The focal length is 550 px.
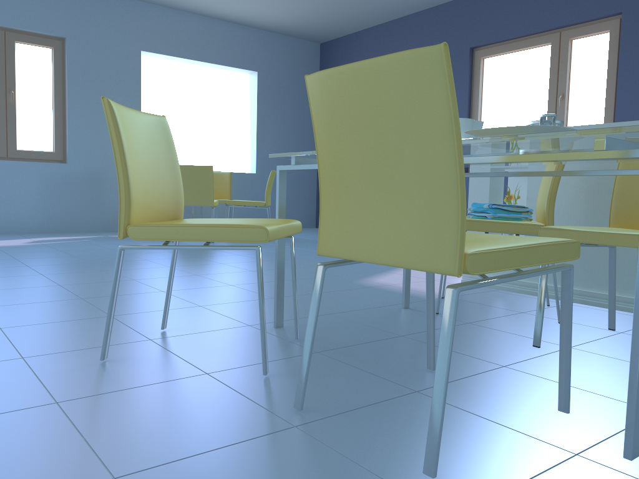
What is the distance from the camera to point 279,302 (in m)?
1.90

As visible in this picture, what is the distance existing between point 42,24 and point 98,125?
107 cm

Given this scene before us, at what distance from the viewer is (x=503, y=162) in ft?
3.86

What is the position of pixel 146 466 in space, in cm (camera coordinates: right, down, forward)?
(-29, 38, 92)

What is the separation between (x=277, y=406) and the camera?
120cm

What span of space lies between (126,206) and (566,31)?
4629mm

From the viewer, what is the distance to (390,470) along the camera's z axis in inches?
36.7

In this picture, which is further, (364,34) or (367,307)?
(364,34)

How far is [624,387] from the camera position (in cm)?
138

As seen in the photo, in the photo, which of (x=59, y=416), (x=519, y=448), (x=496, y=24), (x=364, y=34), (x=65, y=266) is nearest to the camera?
(x=519, y=448)

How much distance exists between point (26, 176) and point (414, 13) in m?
4.42

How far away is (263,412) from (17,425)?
0.47m

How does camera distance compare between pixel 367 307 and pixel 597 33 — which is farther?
pixel 597 33

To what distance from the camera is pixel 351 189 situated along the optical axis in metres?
1.06

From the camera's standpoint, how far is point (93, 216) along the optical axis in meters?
5.86

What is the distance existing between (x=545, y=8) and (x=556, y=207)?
124 inches

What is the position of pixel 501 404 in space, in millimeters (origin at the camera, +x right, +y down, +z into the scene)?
(409, 371, 1245)

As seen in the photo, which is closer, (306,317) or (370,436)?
(370,436)

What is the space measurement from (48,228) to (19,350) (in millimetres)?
4483

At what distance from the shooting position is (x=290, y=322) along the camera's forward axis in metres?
1.98

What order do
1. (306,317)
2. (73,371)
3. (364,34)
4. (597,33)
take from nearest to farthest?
(73,371) < (306,317) < (597,33) < (364,34)

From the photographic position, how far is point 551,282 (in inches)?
103

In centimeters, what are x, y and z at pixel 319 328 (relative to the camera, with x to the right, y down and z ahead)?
(0, 31, 191)
